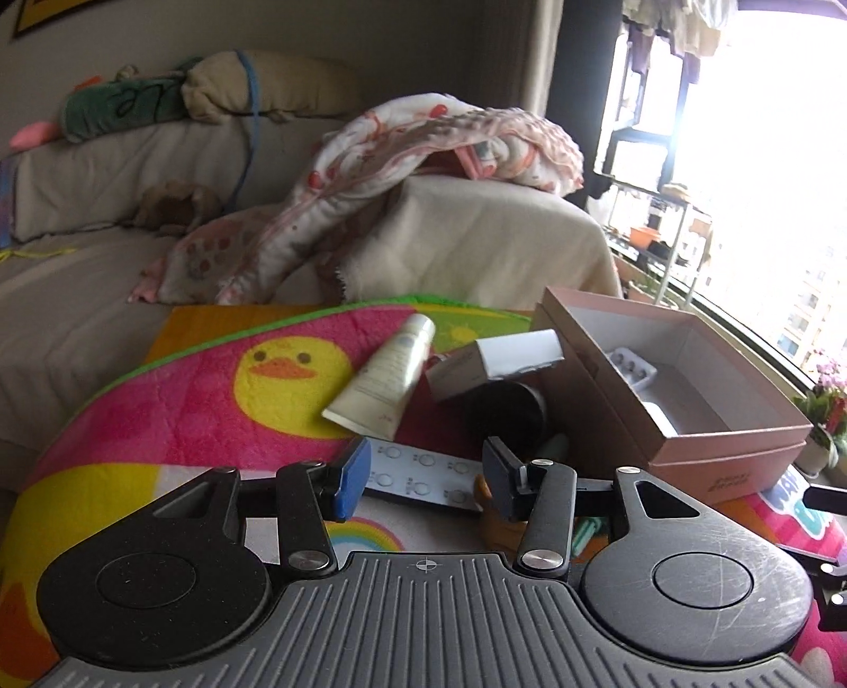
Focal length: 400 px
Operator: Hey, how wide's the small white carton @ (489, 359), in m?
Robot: 0.025 m.
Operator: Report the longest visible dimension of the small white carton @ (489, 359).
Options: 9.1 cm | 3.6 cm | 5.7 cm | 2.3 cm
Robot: 9.1 cm
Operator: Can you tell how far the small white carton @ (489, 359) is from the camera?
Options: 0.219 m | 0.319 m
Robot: 0.219 m
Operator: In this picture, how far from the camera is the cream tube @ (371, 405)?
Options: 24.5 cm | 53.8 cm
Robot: 24.5 cm
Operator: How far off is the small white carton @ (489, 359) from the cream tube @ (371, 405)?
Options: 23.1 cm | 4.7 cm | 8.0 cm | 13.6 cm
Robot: 8.0 cm
